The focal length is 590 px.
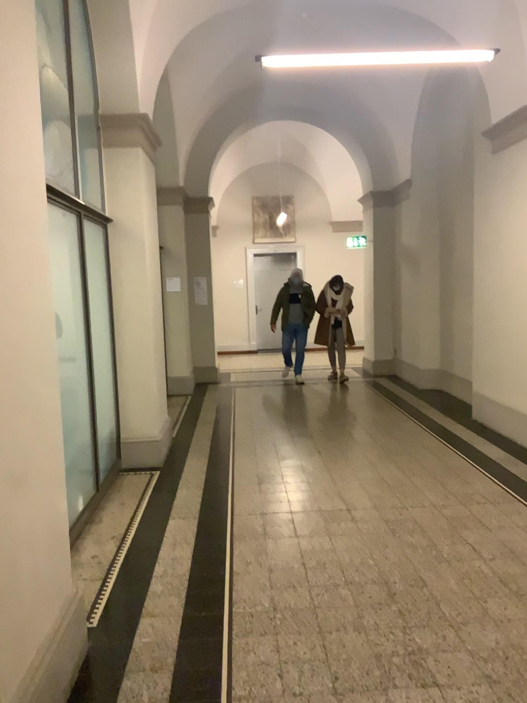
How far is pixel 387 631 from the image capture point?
8.65 feet

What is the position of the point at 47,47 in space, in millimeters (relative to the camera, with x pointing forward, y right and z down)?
(3592, -1324, -1822)

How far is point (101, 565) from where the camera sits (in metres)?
3.32

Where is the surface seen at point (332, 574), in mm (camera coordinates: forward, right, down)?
(3166, 377, 1244)

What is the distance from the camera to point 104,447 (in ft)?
15.9

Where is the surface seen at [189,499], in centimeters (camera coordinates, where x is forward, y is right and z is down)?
(430, -54, 114)

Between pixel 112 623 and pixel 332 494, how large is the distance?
1.99m

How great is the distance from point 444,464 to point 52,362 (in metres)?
3.67

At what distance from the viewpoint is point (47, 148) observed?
12.4ft

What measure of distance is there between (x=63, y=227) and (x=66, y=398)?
3.63 ft

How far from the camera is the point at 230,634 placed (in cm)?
266

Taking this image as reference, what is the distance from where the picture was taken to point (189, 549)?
11.5 ft

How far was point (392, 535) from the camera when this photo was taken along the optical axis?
361cm

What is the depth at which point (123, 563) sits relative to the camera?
11.0 feet

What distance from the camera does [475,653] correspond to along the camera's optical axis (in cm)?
245

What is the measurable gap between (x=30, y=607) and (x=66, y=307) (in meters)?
2.18

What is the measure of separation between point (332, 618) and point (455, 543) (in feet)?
3.56
